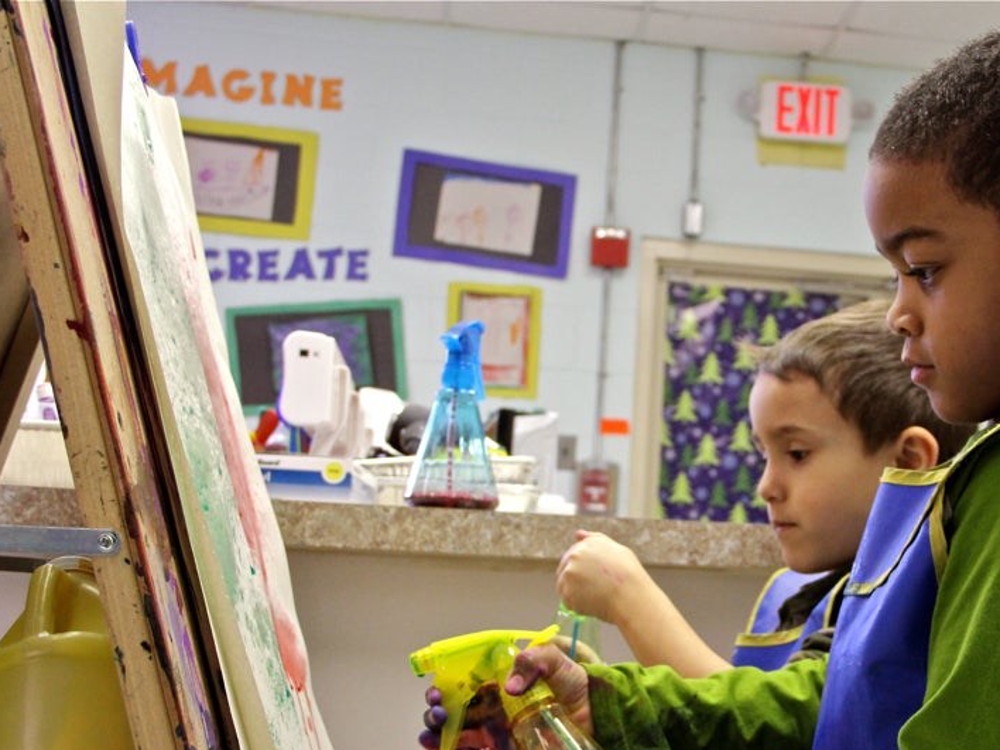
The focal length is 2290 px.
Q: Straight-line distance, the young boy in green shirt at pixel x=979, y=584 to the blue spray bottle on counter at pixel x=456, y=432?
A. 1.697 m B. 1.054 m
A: B
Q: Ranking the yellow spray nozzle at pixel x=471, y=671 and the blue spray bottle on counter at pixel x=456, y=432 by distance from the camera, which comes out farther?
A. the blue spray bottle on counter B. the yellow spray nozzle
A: A
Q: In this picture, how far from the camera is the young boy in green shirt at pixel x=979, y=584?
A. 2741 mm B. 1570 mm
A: B
